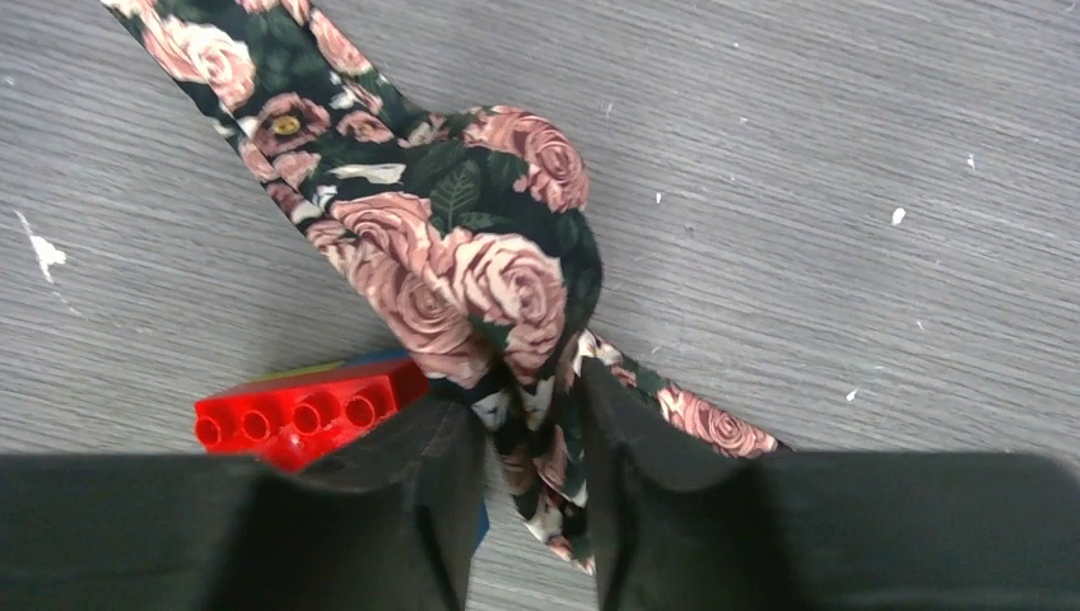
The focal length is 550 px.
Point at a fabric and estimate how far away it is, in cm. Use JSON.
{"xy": [433, 200], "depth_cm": 12.3}
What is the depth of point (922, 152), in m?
0.179
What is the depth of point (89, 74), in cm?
17.0
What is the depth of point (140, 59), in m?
0.170
